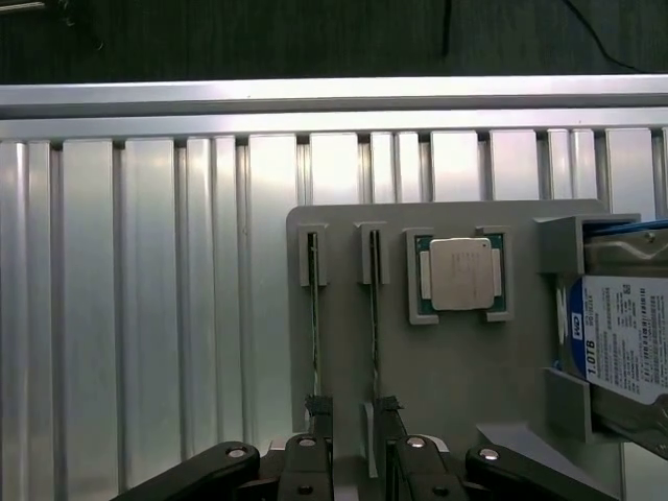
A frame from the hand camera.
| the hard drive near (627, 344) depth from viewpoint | 19.7cm |
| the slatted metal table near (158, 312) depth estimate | 26.1cm |
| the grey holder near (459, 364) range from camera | 25.7cm |
